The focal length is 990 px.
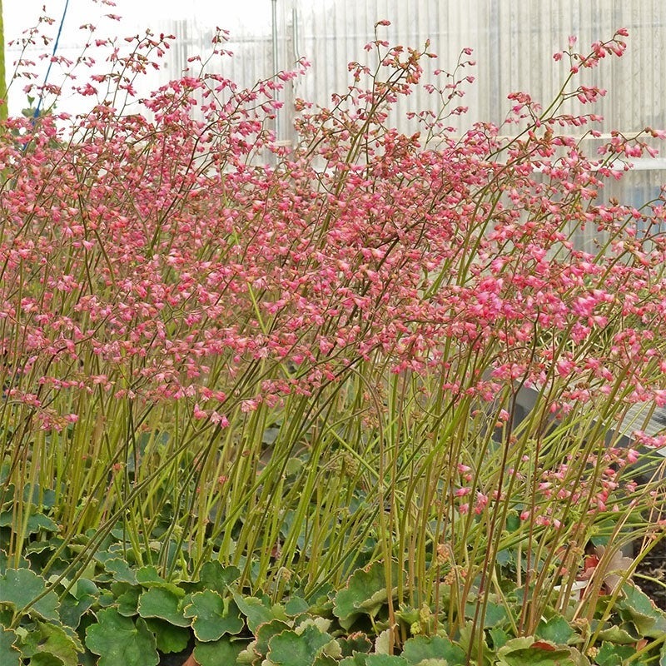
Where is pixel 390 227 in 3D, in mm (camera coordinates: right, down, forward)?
(95, -172, 1615)

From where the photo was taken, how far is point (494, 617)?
1547 mm

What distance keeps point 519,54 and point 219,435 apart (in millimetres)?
6519

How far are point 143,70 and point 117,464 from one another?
707 millimetres

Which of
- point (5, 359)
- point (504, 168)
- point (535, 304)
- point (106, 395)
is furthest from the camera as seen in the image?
point (106, 395)

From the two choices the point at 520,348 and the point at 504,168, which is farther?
the point at 504,168

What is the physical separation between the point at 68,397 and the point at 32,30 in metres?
0.84

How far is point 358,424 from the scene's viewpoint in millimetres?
2105

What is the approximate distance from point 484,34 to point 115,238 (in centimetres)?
611

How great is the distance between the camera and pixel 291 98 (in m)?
7.84

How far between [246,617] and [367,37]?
685cm

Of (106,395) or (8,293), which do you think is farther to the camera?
(106,395)

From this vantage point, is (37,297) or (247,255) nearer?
(247,255)

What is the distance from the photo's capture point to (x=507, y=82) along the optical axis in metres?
7.50

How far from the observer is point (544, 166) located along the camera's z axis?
1.55 meters

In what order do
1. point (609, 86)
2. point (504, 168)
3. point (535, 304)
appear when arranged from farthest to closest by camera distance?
point (609, 86), point (504, 168), point (535, 304)

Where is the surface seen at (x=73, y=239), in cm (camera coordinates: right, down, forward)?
(-56, -20, 214)

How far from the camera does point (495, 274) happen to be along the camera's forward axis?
125 centimetres

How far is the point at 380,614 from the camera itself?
159 cm

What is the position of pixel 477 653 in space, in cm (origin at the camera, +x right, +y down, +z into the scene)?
(21, 46, 140)

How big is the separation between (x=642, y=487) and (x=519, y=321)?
26.5 inches

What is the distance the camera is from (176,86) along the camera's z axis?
5.74 ft

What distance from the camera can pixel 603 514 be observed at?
1.93 m
